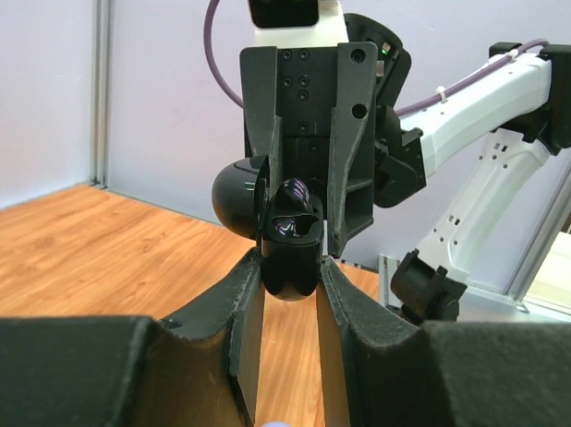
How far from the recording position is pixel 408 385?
3.8 centimetres

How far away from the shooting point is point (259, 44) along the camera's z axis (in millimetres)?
215

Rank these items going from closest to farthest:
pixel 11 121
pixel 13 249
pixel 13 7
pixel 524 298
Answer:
pixel 13 249, pixel 13 7, pixel 11 121, pixel 524 298

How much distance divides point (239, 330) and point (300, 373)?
1.374 ft

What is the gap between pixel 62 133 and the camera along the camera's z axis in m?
0.797

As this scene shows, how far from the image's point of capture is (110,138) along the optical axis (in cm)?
90.1

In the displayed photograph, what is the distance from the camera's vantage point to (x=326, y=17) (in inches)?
8.35

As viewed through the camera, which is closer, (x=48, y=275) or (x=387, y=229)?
(x=48, y=275)

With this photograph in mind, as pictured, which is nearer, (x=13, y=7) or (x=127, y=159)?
(x=13, y=7)

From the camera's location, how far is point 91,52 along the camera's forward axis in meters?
0.807

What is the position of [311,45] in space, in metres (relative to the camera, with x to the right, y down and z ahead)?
(0.016, -0.099, 0.212)

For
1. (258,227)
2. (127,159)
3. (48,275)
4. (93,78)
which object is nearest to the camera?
(258,227)

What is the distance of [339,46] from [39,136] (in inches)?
30.25

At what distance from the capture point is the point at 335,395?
0.072 metres

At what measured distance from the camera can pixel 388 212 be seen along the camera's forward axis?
0.795 meters

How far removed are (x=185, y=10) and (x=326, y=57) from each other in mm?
692

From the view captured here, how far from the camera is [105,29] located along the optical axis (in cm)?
80.1

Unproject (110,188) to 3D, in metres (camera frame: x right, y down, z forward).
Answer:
(-0.457, -0.065, 0.945)

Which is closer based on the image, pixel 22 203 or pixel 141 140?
pixel 22 203

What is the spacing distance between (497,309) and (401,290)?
363mm

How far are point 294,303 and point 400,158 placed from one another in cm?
34.5

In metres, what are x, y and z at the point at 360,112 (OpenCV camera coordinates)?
(0.039, -0.052, 0.187)

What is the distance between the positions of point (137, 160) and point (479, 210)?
2.549 ft
